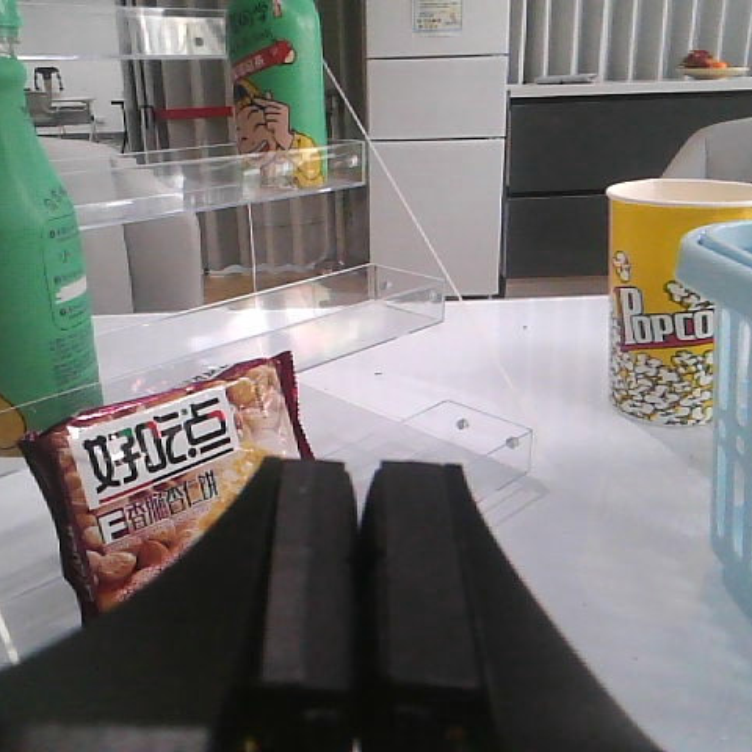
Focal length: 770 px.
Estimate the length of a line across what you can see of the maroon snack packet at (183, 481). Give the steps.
Actual size ≈ 13.0 cm
Edge pixels: (57, 524), (306, 440)
Size in pixels = √((306 − 57)² + (524 − 440)²) = 263 px
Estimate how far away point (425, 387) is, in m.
0.688
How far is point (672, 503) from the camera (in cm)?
49.8
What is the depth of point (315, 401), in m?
0.665
